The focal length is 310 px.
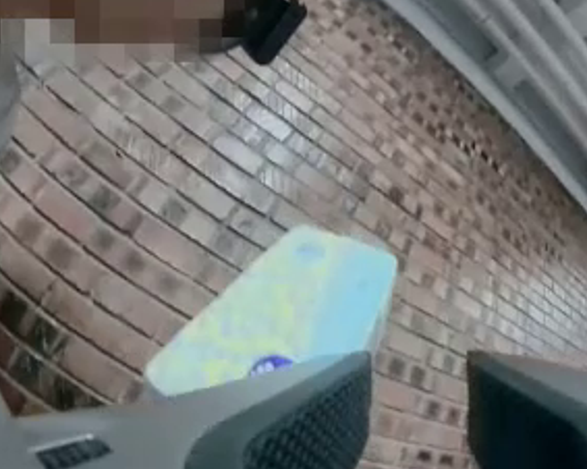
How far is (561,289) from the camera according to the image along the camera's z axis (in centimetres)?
100.6

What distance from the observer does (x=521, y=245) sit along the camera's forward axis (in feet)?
3.207

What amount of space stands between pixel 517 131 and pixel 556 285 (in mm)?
829

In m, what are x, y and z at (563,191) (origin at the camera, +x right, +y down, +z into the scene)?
(1.485, -0.219, 1.303)

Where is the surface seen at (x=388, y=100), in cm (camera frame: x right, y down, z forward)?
(29.0, -43.8, 93.0)

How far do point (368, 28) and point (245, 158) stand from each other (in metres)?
0.776

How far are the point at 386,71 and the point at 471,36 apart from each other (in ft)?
3.463

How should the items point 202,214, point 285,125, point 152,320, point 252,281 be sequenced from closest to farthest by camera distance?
point 252,281, point 152,320, point 202,214, point 285,125

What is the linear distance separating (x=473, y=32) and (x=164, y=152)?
5.998 ft

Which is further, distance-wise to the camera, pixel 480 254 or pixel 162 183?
pixel 480 254

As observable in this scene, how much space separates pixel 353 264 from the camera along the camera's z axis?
18.3cm

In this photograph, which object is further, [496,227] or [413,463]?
[496,227]

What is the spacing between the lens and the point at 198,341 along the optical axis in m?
0.142

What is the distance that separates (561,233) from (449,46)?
43.34 inches

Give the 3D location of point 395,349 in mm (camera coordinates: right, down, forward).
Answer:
(216, 267, 673)

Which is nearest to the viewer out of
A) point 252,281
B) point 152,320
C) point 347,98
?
point 252,281

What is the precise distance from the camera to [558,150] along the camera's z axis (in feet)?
5.193

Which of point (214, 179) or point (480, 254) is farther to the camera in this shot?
point (480, 254)

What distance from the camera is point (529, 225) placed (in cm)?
104.8

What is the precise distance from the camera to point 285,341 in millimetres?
142

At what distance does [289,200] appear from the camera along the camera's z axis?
699 millimetres

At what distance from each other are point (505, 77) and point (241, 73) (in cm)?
148.5

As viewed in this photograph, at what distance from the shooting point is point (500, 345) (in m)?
0.787
